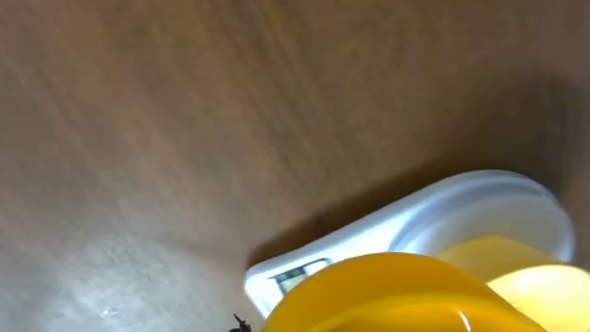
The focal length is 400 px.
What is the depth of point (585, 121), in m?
0.272
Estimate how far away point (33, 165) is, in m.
0.225
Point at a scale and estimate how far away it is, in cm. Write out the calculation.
Position in the image: (482, 203)
Edges: (256, 264), (562, 209)
Size in the image = √((562 − 256)² + (264 − 209)²) = 311 px
Physical size ≈ 20.6 cm
Distance = focal length × physical size / size in the image = 400 × 20.6 / 311 = 26.5 cm
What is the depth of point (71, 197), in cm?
23.9
